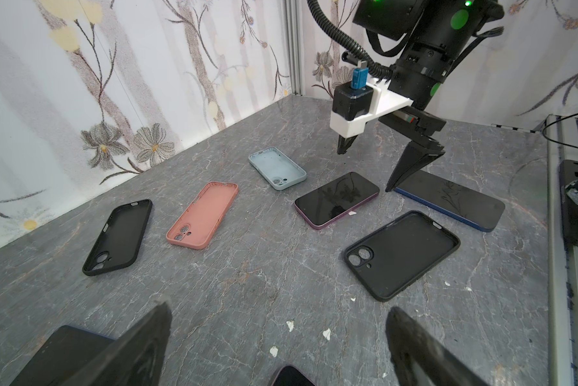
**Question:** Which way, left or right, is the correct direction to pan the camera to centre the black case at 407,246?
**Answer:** right

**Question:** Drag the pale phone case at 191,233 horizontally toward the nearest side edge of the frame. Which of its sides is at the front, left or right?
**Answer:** left

